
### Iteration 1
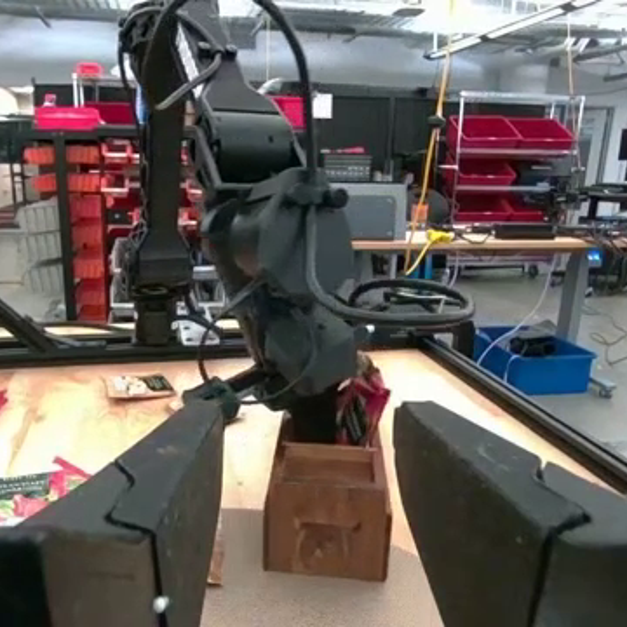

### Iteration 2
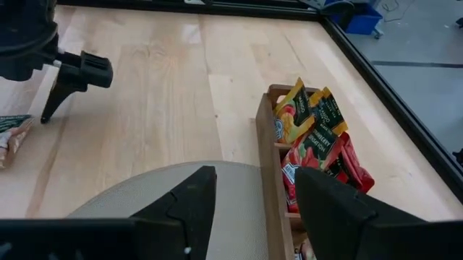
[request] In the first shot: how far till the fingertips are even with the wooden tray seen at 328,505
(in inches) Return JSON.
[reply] {"estimate_in": 8}
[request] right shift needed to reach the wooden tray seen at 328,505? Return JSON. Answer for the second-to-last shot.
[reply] {"estimate": true}
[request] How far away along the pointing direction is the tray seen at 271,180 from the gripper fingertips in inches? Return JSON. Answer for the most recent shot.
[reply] {"estimate_in": 4}
